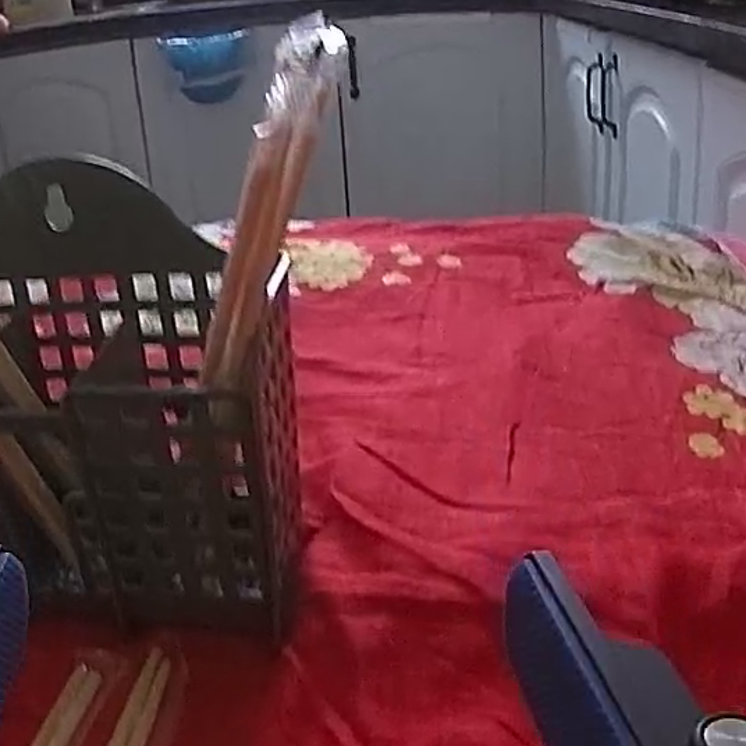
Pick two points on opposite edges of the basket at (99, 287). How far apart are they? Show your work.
True span ≈ 17.1 cm
Opposite edges: (39, 609), (66, 160)
Span in the image = √((66 − 39)² + (609 − 160)²) = 450 px
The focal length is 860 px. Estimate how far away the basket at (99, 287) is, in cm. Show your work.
Distance = focal length × true span ÷ span in the image = 860 × 17.1 ÷ 450 = 32.7 cm
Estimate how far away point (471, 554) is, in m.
0.30
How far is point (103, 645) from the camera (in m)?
0.30
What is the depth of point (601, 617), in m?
0.27
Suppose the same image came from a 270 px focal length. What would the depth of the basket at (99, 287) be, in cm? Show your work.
Distance = focal length × true span ÷ span in the image = 270 × 17.1 ÷ 450 = 10.3 cm
